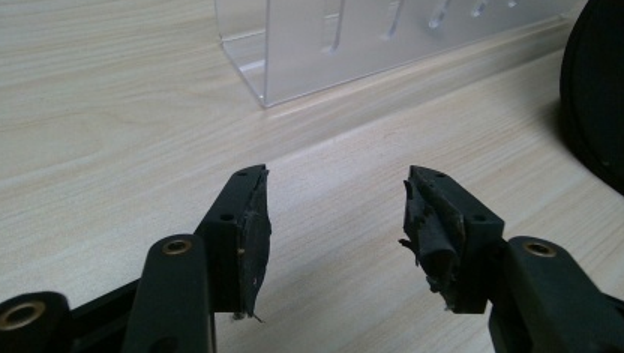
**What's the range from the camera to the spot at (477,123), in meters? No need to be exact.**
0.20

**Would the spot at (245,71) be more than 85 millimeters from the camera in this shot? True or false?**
True

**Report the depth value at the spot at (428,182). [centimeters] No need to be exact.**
9

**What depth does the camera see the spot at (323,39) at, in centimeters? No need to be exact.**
16

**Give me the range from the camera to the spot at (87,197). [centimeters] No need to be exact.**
14

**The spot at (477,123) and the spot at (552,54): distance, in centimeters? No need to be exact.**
12

